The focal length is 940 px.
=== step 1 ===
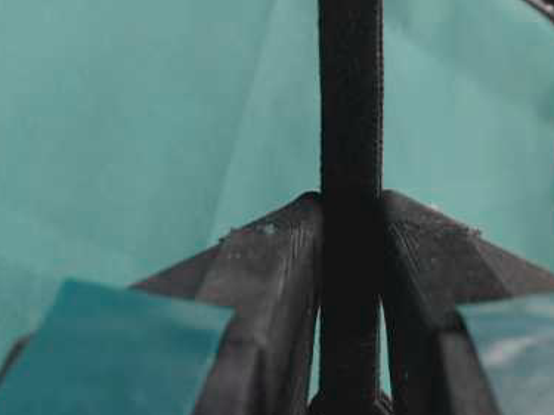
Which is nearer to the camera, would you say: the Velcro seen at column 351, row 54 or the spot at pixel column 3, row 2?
The Velcro seen at column 351, row 54.
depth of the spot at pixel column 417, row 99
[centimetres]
Approximately 60.7 cm.
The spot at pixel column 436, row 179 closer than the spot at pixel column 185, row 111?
No.
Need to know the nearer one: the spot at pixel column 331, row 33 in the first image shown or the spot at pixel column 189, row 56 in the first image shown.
The spot at pixel column 331, row 33 in the first image shown.
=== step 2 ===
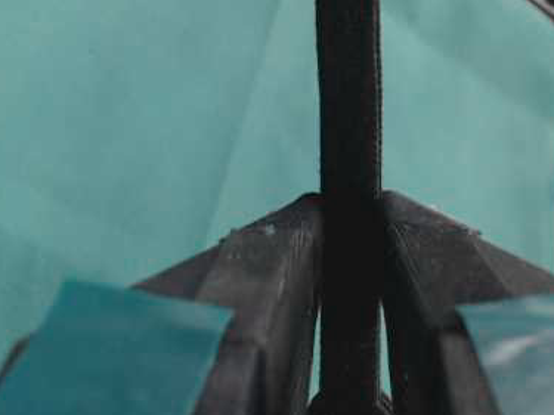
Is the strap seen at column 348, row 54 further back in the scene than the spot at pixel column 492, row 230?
No.
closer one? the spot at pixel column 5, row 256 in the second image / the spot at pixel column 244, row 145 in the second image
The spot at pixel column 5, row 256 in the second image.
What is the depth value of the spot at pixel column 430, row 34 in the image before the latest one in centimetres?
Approximately 65.5 cm.
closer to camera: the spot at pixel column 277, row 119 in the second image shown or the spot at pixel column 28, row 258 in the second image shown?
The spot at pixel column 28, row 258 in the second image shown.
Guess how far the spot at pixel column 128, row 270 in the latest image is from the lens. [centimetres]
Approximately 41.7 cm.
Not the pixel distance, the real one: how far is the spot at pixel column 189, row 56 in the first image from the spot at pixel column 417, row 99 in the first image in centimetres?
Approximately 16.9 cm.
